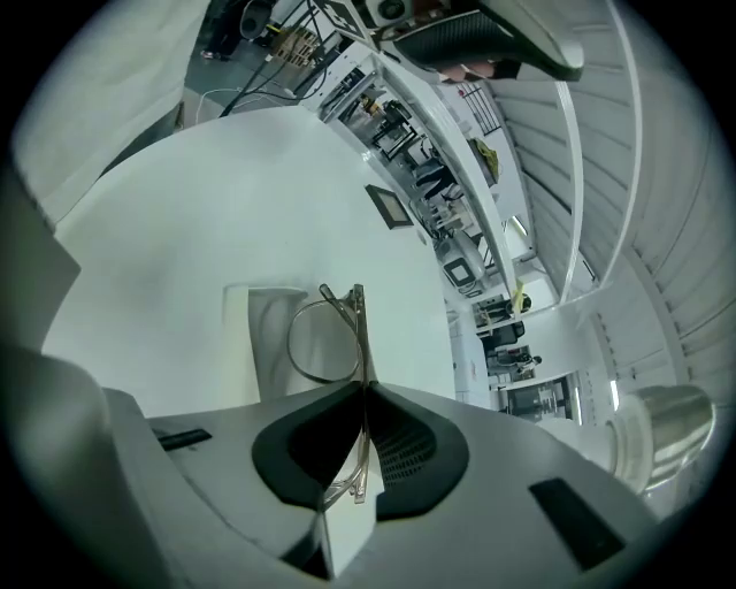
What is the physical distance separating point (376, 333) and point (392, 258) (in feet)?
0.552

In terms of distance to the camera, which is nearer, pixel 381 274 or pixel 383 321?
pixel 383 321

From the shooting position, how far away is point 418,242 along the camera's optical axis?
488 mm

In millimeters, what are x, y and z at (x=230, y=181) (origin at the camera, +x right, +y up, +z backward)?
(-148, 120, -138)

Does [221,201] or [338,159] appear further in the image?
[338,159]

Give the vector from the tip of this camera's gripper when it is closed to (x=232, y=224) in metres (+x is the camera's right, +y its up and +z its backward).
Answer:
(-0.119, 0.116, -0.025)

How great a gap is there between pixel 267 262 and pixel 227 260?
36 mm

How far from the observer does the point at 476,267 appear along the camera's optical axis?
3.327ft

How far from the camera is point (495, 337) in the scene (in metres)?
2.453

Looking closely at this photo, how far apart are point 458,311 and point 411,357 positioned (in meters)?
1.090

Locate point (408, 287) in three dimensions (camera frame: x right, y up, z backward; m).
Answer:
(0.081, 0.012, -0.344)

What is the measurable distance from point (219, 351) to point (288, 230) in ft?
0.455

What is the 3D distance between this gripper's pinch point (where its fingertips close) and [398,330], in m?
0.168

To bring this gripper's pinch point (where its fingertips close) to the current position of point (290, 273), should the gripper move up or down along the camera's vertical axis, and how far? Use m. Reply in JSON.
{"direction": "up", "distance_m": 0.073}

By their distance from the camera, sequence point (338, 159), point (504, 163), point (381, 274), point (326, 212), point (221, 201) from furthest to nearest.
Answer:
point (504, 163) > point (338, 159) > point (381, 274) > point (326, 212) > point (221, 201)

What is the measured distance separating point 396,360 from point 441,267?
987mm

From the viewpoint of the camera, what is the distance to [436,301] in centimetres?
42.9

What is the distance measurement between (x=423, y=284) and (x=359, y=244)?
0.207 meters

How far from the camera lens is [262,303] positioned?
5.09 inches

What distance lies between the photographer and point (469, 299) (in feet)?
5.274

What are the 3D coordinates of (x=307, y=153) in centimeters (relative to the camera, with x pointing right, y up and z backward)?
(-11.1, 25.5, -25.7)

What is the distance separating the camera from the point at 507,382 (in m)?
3.397

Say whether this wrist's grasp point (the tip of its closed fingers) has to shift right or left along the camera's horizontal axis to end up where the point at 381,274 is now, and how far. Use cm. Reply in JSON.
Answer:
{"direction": "right", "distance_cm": 2.8}

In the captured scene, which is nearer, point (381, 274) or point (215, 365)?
point (215, 365)

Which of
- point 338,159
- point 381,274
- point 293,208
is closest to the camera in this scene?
point 293,208

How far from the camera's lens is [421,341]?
1.009ft

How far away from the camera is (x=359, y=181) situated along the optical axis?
1.185 feet
